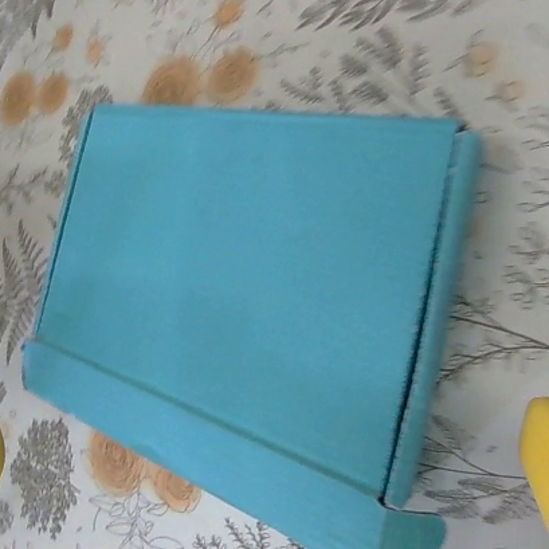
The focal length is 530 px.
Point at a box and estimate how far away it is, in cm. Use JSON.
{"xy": [243, 321], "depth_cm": 20.9}
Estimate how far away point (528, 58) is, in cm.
19.5
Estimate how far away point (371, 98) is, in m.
0.226
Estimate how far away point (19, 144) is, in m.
0.361
